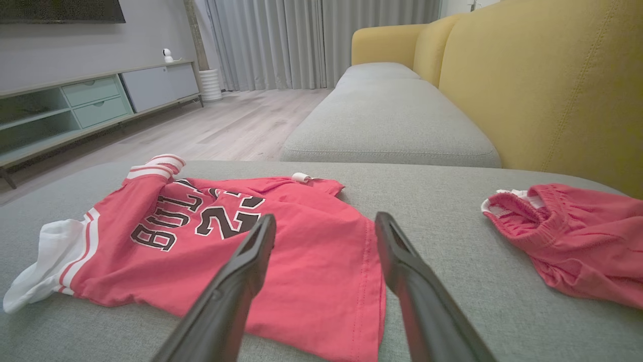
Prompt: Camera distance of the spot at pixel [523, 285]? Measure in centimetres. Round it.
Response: Roughly 20 centimetres.

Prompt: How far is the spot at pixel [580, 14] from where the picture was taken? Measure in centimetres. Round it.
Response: 40 centimetres.

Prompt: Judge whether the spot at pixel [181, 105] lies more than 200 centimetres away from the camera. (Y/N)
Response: Y

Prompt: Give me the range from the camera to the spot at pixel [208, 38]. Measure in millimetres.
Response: It's 3373 millimetres away.

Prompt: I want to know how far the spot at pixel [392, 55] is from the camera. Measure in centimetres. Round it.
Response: The depth is 244 centimetres.

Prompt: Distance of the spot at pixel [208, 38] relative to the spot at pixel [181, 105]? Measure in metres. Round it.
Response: Best guess: 1.13 metres.

